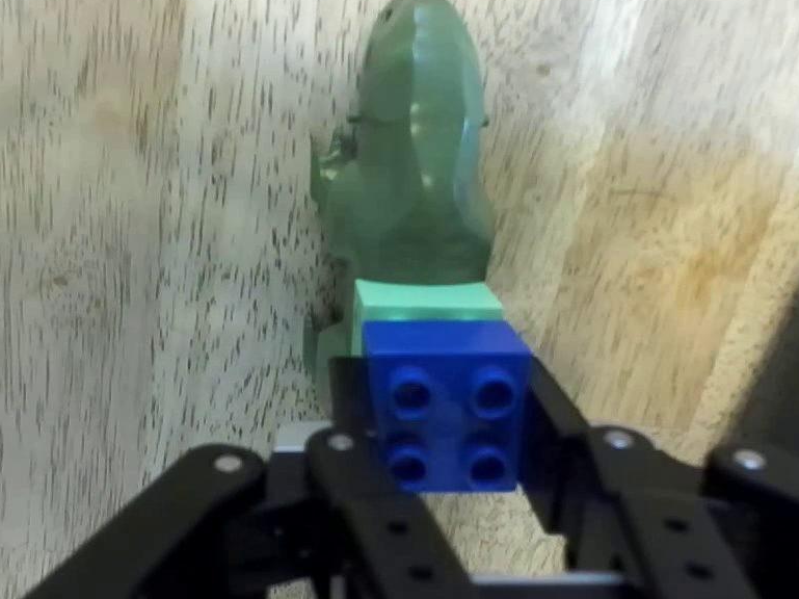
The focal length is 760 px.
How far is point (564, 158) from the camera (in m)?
0.233
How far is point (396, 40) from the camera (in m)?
0.179
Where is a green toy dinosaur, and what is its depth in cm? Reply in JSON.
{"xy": [394, 180], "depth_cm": 18.0}
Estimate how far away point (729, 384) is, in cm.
27.1
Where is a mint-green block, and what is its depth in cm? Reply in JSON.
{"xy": [390, 302], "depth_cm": 17.3}
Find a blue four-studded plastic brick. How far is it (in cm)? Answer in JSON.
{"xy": [449, 367], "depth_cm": 14.7}
